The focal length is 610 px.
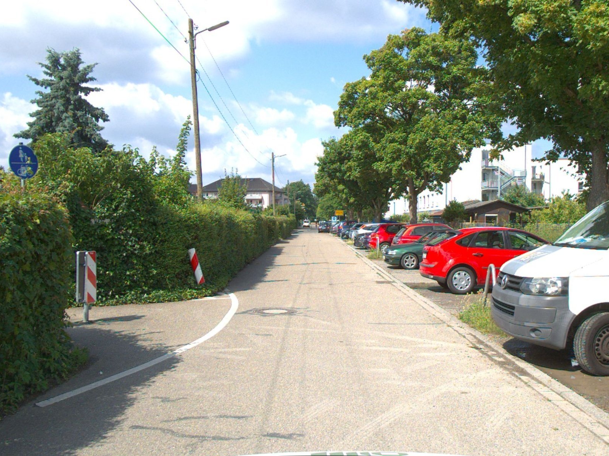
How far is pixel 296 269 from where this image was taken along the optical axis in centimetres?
2061

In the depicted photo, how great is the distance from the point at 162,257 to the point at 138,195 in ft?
4.40

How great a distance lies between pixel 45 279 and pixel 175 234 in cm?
693

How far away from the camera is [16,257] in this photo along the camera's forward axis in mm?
5295

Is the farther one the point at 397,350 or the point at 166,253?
the point at 166,253

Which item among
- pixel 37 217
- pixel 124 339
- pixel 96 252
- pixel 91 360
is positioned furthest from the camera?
pixel 96 252

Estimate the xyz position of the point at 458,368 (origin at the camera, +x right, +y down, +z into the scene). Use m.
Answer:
(1.69, 1.47, 6.71)

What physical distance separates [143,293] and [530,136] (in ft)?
24.8

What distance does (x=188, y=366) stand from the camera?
22.0ft

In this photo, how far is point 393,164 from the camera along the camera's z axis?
24127 millimetres

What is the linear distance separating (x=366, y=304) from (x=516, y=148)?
14.0 feet

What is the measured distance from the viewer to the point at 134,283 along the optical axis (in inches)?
470

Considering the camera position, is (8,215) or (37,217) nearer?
(8,215)

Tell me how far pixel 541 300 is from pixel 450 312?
14.2 feet

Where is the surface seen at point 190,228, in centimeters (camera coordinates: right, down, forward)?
(-243, 1, 1322)

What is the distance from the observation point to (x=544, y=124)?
350 inches

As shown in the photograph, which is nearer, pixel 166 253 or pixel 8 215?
pixel 8 215

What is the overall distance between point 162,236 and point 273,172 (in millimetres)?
44880

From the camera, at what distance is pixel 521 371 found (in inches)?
255

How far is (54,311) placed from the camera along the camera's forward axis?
6.04m

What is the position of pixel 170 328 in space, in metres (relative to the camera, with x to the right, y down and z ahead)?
(-1.95, 1.40, 9.06)

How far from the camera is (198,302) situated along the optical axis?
12037 mm

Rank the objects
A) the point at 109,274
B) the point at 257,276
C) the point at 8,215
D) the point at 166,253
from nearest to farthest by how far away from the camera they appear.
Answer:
the point at 8,215 < the point at 109,274 < the point at 166,253 < the point at 257,276
